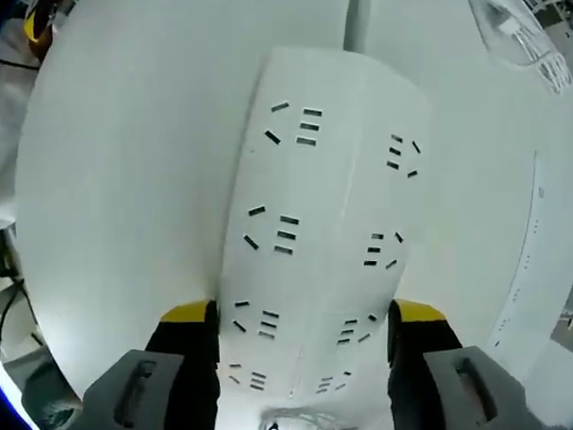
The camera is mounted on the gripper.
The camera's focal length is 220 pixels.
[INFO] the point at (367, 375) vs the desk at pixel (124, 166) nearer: desk at pixel (124, 166)
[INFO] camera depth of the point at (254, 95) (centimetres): 11.5
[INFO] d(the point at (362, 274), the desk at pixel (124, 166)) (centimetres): 15.4
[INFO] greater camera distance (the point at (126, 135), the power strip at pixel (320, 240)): point at (126, 135)
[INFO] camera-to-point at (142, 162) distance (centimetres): 11.8
